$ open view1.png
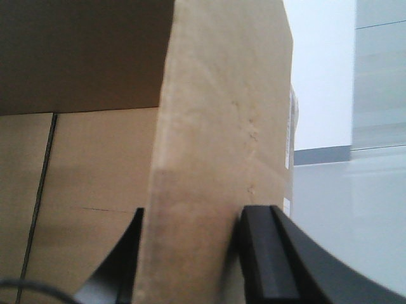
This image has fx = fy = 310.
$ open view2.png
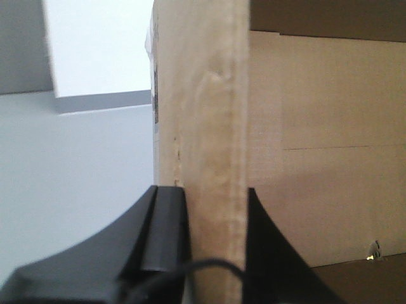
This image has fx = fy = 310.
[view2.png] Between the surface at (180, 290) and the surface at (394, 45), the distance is 43.4 centimetres.
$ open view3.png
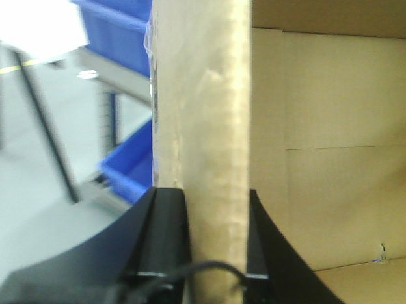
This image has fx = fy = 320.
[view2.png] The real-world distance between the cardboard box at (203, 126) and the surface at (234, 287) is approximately 4.2 centimetres.
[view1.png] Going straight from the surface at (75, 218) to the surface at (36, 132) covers 13.9 centimetres.
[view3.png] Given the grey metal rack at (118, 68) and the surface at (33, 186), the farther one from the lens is the surface at (33, 186).
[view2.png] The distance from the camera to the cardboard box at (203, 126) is 8.9 centimetres.
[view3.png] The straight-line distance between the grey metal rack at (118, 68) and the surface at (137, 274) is 85.2 centimetres.
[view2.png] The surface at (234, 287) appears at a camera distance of 7.2 centimetres.
